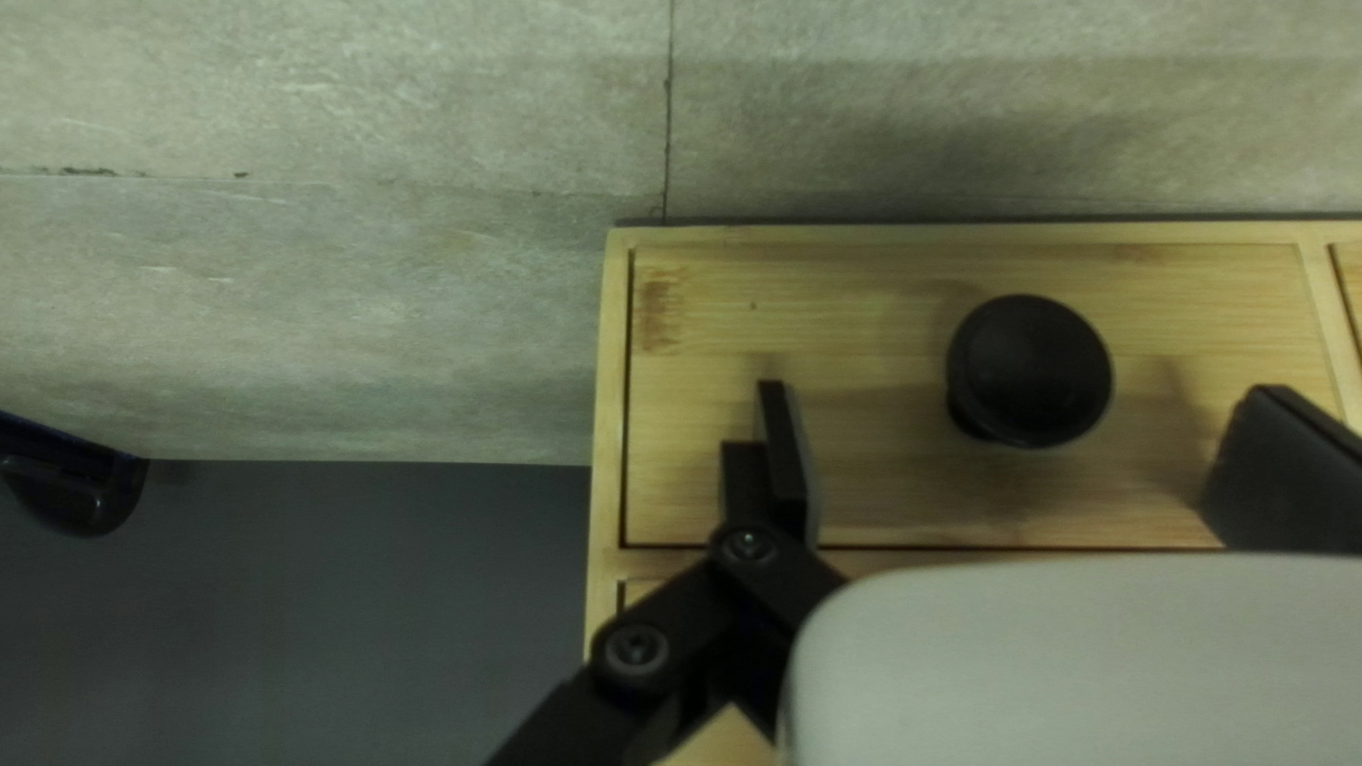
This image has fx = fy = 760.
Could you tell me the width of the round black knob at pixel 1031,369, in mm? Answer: 32 millimetres
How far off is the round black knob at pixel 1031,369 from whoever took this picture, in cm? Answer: 15.4 centimetres
